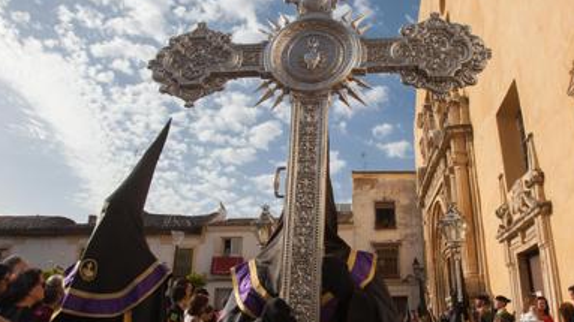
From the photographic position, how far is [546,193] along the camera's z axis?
868 centimetres

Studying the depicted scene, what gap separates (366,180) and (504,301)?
771 inches

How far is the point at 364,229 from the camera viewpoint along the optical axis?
87.5 ft

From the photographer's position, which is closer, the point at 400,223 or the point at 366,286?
the point at 366,286

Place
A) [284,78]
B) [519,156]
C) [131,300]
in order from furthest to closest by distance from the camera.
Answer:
[519,156]
[284,78]
[131,300]

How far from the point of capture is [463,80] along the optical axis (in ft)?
10.0

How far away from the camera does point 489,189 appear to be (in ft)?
40.3

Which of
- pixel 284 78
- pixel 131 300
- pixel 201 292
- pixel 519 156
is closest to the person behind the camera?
pixel 131 300

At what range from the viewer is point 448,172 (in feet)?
48.8

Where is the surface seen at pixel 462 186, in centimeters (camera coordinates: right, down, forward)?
(517, 75, 1387)

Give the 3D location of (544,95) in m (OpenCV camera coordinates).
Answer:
(4.74, -1.21, 8.40)

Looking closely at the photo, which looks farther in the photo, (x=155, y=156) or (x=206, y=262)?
(x=206, y=262)

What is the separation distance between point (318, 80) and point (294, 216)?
89 centimetres

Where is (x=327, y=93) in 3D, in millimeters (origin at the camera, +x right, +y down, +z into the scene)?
(264, -436, 3082)

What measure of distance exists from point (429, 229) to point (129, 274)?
60.0 ft

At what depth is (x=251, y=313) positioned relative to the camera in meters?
2.89

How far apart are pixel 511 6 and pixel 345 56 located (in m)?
8.57

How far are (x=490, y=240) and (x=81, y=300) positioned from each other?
11.7 meters

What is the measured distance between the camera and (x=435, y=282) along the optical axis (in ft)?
61.7

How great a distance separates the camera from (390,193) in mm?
27191

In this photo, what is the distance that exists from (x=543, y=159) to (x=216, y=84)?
764 centimetres

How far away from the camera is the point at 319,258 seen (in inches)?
109

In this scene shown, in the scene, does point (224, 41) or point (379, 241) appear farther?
point (379, 241)
